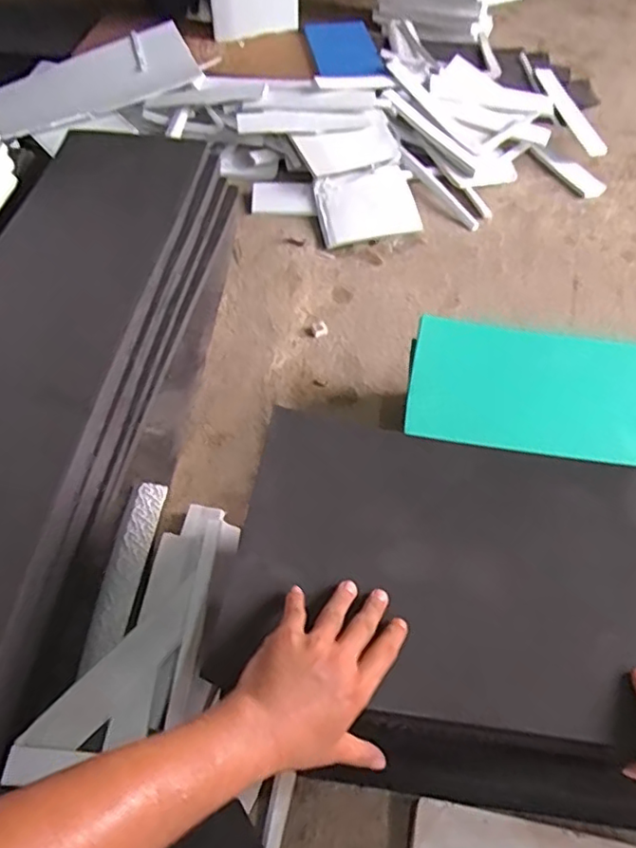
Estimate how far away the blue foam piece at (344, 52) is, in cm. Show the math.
Edge pixels: (304, 25), (384, 74)
Physical size ≈ 21.1 cm
Size in the image = √((384 - 304)² + (74 - 25)²) = 94 px
Focal length ≈ 590 px
Distance = focal length · physical size / size in the image = 590 · 21.1 / 94 = 132.4 cm
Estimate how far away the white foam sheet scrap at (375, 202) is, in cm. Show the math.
Edge pixels: (316, 217), (413, 196)
Physical size ≈ 20.1 cm
Size in the image = √((413 - 316)² + (217 - 196)²) = 99 px
Distance = focal length · physical size / size in the image = 590 · 20.1 / 99 = 119.8 cm
